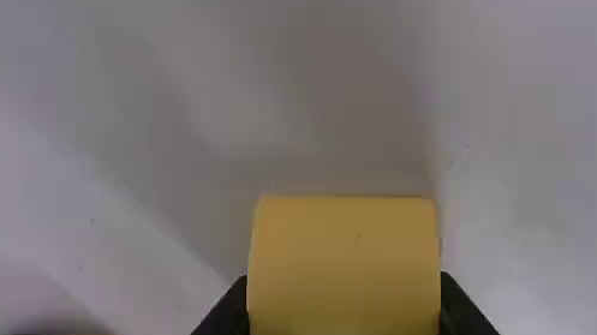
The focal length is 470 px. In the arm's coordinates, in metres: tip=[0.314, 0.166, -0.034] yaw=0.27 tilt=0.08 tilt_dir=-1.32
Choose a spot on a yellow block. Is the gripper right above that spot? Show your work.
Yellow block: pixel (342, 301)
Spot straight below the gripper: (349, 300)
Gap right in the image ≈ -0.001 m
Gap up in the image ≈ 0.017 m
Image right, in the arm's axes = (cos(yaw), sin(yaw)) = (cos(0.27), sin(0.27)) = (0.964, 0.267)
Image up, in the arm's axes = (-sin(yaw), cos(yaw)) = (-0.267, 0.964)
Move = gap right × image right + gap up × image up = -0.001 × (0.964, 0.267) + 0.017 × (-0.267, 0.964) = (-0.006, 0.016) m
Target = tip + move = (0.314, 0.166) + (-0.006, 0.016) = (0.308, 0.182) m
Length of the move = √((-0.006)² + 0.016²) = 0.017 m
Lined up (within 0.02 m)? 0.017 < 0.02, so yes
